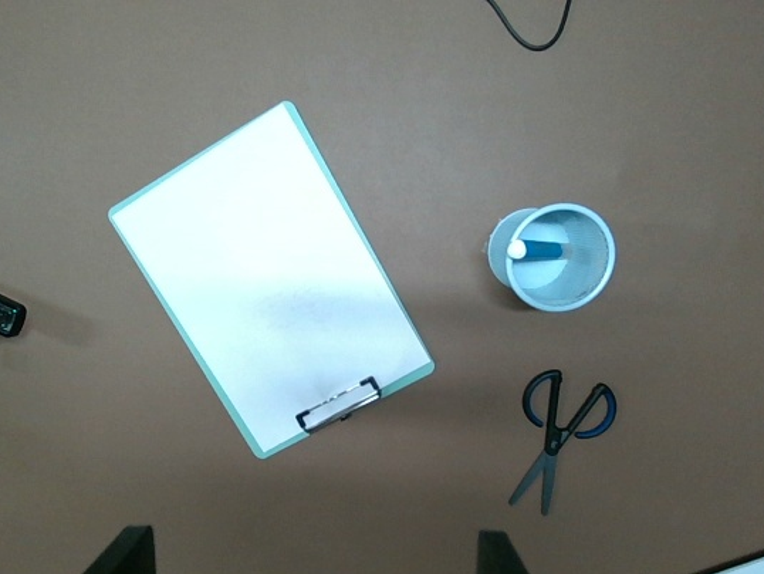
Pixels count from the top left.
Is the blue marker at 546,252 at a distance of less than 30 centimetres from the tips of the gripper fingers? Return a boolean.
false
